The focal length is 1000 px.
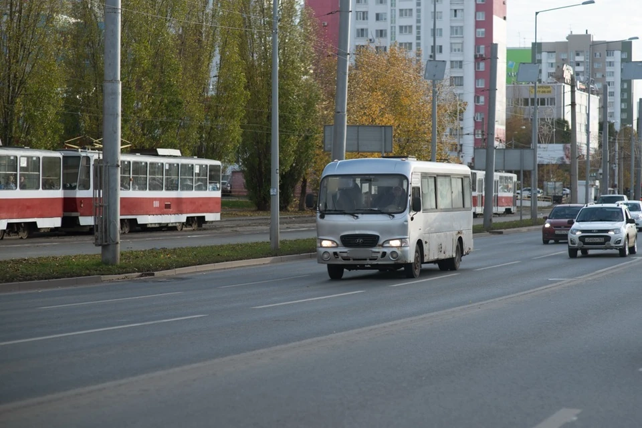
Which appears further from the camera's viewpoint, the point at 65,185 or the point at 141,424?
the point at 65,185

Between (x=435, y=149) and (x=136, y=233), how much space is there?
50.4 ft

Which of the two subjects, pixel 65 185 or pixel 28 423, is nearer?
pixel 28 423

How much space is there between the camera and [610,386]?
845 cm

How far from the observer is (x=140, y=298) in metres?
17.0

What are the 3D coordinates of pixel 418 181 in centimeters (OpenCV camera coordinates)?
(218, -73, 2238)

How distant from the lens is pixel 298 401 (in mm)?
7609

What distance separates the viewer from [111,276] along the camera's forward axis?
2167 cm

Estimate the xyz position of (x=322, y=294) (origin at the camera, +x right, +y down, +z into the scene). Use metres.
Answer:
(0.03, 1.44, 17.81)

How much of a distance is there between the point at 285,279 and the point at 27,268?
5.53 m

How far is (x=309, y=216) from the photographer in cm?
6125

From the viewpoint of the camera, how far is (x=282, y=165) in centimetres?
6041

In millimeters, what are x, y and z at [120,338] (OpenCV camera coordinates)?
(-2297, 1434, 11445)

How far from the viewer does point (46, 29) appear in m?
44.6

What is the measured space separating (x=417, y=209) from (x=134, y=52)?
1272 inches

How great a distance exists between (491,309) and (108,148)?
11.5 meters

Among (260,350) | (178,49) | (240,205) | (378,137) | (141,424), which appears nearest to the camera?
(141,424)

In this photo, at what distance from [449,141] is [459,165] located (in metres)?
44.5

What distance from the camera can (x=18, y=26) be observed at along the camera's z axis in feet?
143

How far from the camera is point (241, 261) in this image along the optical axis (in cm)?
2636

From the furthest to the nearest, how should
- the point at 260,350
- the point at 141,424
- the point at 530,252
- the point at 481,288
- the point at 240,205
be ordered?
the point at 240,205 → the point at 530,252 → the point at 481,288 → the point at 260,350 → the point at 141,424

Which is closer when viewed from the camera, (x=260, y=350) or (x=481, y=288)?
(x=260, y=350)

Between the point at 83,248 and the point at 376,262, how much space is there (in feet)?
43.2
